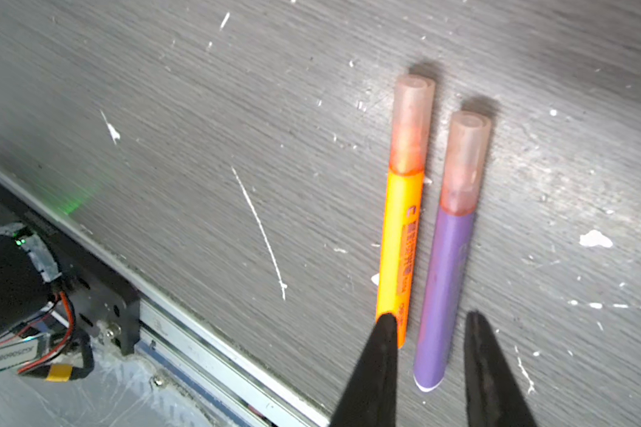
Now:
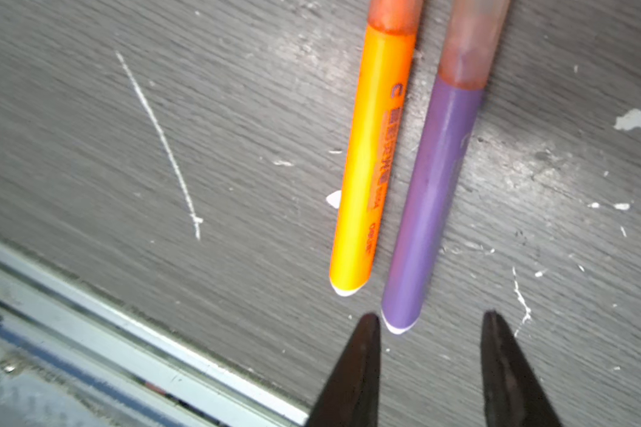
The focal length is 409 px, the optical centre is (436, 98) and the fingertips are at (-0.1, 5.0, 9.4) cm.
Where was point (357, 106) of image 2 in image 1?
[385, 221]
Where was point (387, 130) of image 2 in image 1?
[407, 238]
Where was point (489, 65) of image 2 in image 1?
[475, 197]
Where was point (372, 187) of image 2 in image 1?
[399, 277]
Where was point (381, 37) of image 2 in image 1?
[398, 177]
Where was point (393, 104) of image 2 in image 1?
[410, 219]
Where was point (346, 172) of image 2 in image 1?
[381, 265]
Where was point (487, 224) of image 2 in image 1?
[491, 310]
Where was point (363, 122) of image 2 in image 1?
[389, 233]
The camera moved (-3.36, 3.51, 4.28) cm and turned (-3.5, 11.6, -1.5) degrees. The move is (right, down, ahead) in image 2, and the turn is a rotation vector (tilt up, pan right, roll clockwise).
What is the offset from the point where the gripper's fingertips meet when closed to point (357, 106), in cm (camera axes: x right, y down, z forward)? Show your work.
In image 1: (385, 221)
Lens distortion: small, but non-square pixels can throw off triangulation
Depth by eye: about 12.6 cm
Right of the camera = (x - centre x) * depth / focal length = (357 - 436) * 12.6 / 409 = -2.4 cm
Down from the camera = (y - centre y) * depth / focal length = (106 - 98) * 12.6 / 409 = 0.2 cm
From the fingertips = (right, down, depth) - fingertips = (-2.4, 0.2, 12.6) - (-0.1, 5.0, 9.4) = (-2.3, -4.8, 3.2) cm
Is that point where the fingertips would close? no
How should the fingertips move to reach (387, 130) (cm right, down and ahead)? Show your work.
In image 1: (407, 238)
Lens distortion: small, but non-square pixels can throw off triangulation
Depth by eye: about 12.7 cm
Right of the camera = (x - centre x) * depth / focal length = (387 - 436) * 12.7 / 409 = -1.5 cm
Down from the camera = (y - centre y) * depth / focal length = (130 - 98) * 12.7 / 409 = 1.0 cm
From the fingertips = (right, down, depth) - fingertips = (-1.5, 1.0, 12.7) - (-0.1, 5.0, 9.4) = (-1.4, -4.0, 3.3) cm
Is that point where the fingertips would close? no
